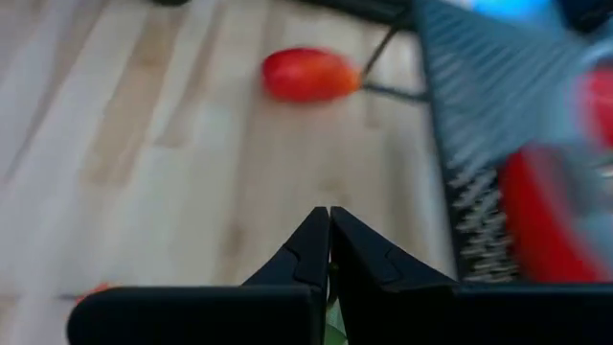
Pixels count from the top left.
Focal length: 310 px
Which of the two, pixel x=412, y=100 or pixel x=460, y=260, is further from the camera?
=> pixel x=412, y=100
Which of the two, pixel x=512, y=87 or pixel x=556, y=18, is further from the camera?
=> pixel x=556, y=18
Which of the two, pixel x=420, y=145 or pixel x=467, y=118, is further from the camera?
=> pixel x=420, y=145
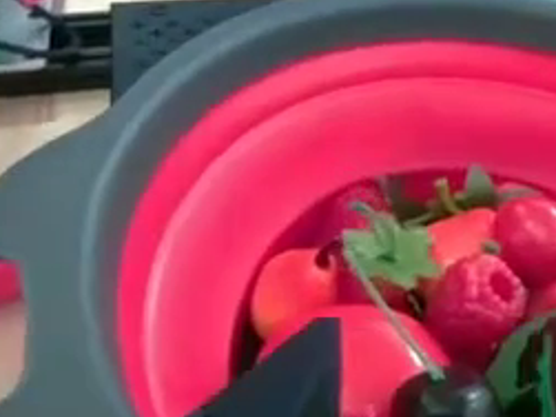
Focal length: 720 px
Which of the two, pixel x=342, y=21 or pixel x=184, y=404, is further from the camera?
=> pixel x=342, y=21
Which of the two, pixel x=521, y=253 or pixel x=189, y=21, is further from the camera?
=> pixel x=189, y=21
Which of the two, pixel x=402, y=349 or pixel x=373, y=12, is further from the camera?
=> pixel x=373, y=12
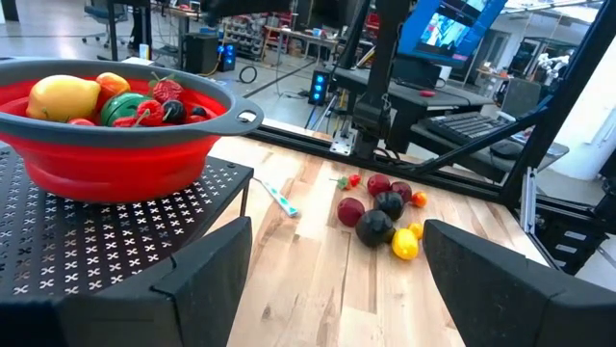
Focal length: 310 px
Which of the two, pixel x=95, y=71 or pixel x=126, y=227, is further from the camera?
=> pixel x=95, y=71
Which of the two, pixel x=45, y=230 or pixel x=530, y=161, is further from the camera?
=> pixel x=530, y=161
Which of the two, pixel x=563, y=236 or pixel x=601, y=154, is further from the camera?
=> pixel x=601, y=154
